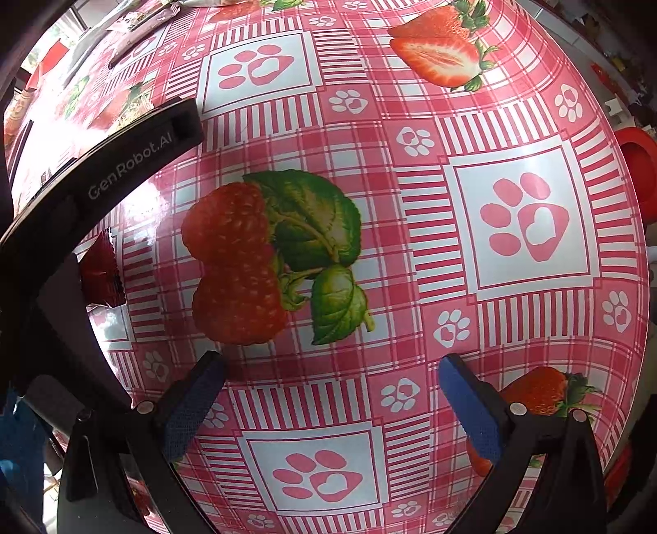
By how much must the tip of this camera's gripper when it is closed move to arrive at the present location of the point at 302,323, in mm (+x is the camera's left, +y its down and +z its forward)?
(14, -16, -12)

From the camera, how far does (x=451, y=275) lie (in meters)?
0.12

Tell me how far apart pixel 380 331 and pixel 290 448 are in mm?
83

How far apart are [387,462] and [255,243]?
0.14m

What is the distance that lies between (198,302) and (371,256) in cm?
8.8

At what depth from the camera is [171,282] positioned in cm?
11.5

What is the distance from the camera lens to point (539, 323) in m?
0.11

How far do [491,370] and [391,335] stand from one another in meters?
0.07

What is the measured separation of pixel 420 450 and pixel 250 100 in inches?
8.82

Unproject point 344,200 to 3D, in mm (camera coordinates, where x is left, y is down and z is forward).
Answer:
(-7, -37, 115)

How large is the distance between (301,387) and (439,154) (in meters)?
0.14

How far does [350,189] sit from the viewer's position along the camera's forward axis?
0.376 ft

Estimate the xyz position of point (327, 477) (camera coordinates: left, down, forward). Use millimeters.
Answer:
(1, 118, 117)

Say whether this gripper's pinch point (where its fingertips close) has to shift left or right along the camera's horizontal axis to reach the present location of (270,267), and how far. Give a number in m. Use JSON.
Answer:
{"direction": "left", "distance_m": 0.029}

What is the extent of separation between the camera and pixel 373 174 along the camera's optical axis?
0.374 ft

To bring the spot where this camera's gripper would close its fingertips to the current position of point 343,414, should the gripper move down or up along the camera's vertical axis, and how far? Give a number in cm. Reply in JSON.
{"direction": "down", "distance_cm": 3.4}

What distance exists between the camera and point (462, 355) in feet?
0.38

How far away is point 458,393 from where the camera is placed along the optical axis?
3.49 inches

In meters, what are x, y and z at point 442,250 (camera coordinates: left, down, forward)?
(-0.055, -0.014, 0.115)

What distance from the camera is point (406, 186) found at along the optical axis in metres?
0.11

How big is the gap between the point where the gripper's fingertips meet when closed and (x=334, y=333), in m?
0.02

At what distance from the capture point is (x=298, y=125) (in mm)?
113
